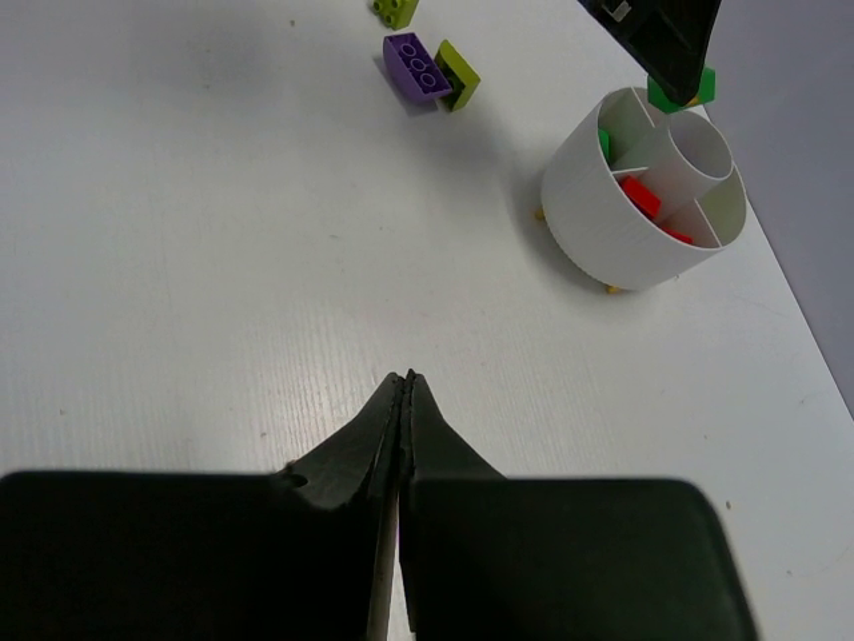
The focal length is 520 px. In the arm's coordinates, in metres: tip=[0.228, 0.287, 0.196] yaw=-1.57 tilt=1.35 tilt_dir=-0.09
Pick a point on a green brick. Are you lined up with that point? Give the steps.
Green brick: at (451, 63)
Where the gripper would land if lowered straight down: (292, 480)
Gap right in the image ≈ 0.081 m
Gap up in the image ≈ 0.335 m
Image right, in the arm's axes = (cos(yaw), sin(yaw)) = (cos(-1.57), sin(-1.57)) = (0.001, -1.000)
Image up, in the arm's axes = (-sin(yaw), cos(yaw)) = (1.000, 0.001)
Move = gap right × image right + gap up × image up = 0.081 × (0.001, -1.000) + 0.335 × (1.000, 0.001) = (0.335, -0.081) m
Goal = tip + move = (0.228, 0.287) + (0.335, -0.081) = (0.563, 0.206) m
Length of the move = √(0.335² + (-0.081)²) = 0.345 m
Lined up (within 0.02 m)? 0.345 ≥ 0.02, so no
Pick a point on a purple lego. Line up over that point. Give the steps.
Purple lego: at (410, 66)
Where the gripper would land if lowered straight down: (292, 480)
Gap right in the image ≈ 0.049 m
Gap up in the image ≈ 0.329 m
Image right, in the arm's axes = (cos(yaw), sin(yaw)) = (cos(-1.57), sin(-1.57)) = (0.001, -1.000)
Image up, in the arm's axes = (-sin(yaw), cos(yaw)) = (1.000, 0.001)
Move = gap right × image right + gap up × image up = 0.049 × (0.001, -1.000) + 0.329 × (1.000, 0.001) = (0.329, -0.049) m
Goal = tip + move = (0.228, 0.287) + (0.329, -0.049) = (0.557, 0.238) m
Length of the move = √(0.329² + (-0.049)²) = 0.333 m
Lined up before the move (within 0.02 m)? 0.333 ≥ 0.02, so no
